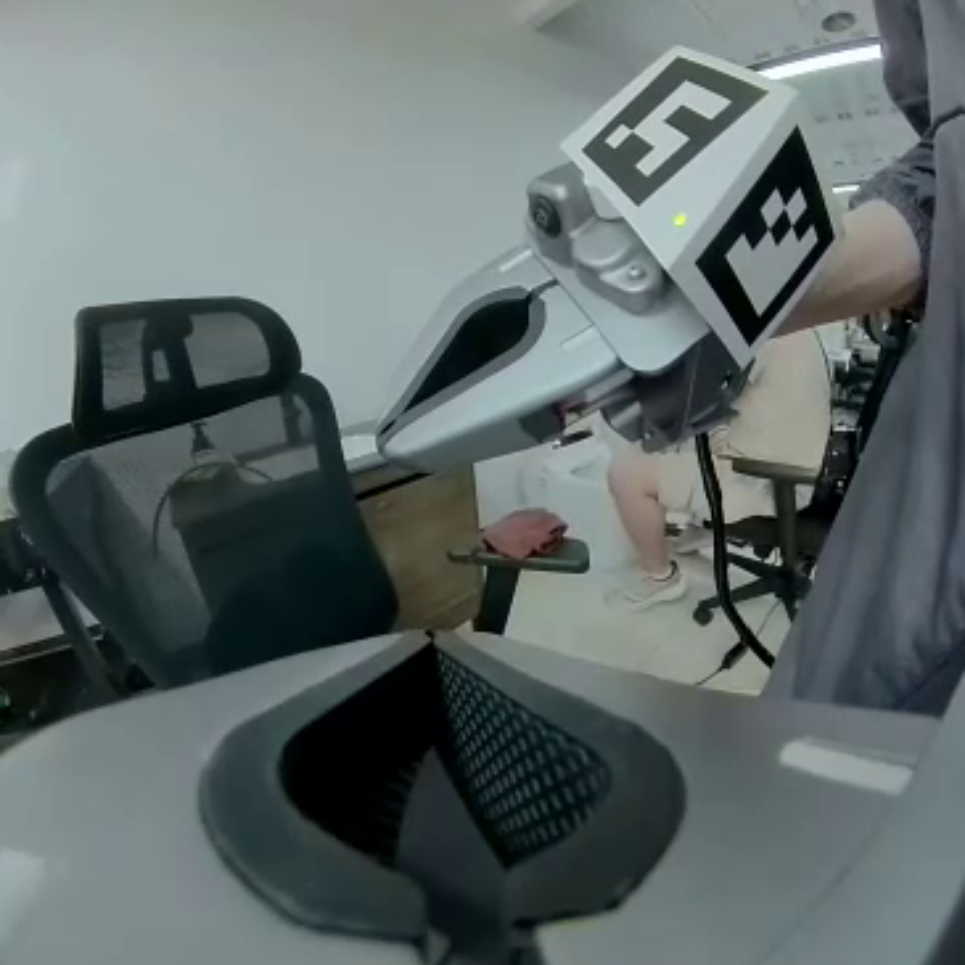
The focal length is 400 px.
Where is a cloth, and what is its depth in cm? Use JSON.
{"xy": [532, 532], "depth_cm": 64.8}
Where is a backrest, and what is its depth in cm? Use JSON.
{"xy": [194, 508], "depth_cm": 49.0}
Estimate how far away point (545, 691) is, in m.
0.073
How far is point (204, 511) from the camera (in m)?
0.502
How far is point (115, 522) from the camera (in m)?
0.396
